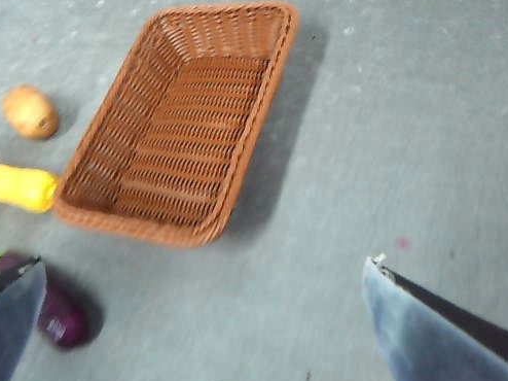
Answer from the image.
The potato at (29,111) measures seven centimetres across.
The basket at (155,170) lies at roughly fifty-one centimetres from the camera.
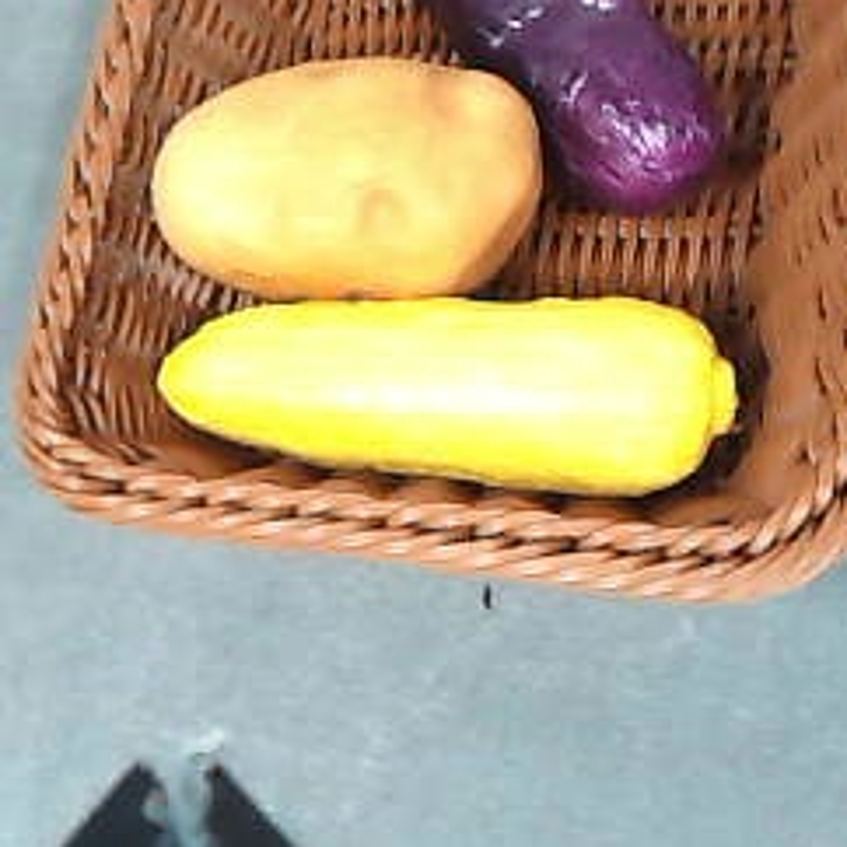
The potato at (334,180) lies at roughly thirty-six centimetres from the camera.
